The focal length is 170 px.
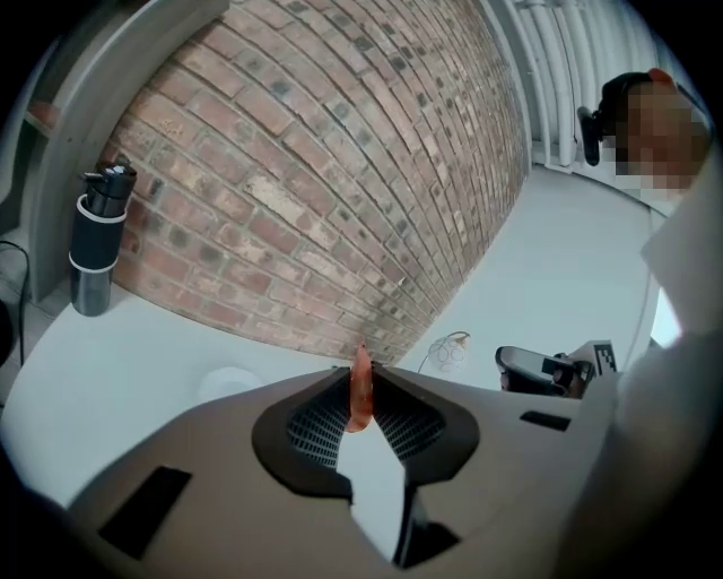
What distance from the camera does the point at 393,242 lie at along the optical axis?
51.4 centimetres

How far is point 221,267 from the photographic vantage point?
0.988 ft

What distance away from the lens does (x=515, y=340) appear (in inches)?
28.45

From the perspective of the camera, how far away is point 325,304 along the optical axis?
49.8cm

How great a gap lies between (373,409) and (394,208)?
1.554 feet

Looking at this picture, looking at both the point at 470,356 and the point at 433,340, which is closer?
the point at 470,356

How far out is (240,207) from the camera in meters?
0.270

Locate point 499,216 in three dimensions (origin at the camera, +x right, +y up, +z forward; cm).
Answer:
(87.3, 43.6, 85.1)

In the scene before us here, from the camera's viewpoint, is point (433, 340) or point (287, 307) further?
point (433, 340)

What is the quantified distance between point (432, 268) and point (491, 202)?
548 millimetres

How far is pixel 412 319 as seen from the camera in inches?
32.59

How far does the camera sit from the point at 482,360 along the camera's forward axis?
30.73 inches

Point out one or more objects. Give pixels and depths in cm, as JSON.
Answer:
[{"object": "shrimp", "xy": [359, 390], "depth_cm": 10.3}]

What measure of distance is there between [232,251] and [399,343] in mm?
845

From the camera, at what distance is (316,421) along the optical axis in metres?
0.071

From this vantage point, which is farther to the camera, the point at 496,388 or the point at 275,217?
the point at 496,388

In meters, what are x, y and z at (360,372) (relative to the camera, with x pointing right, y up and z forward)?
(0.000, -0.058, 0.106)

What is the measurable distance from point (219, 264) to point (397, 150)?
496mm
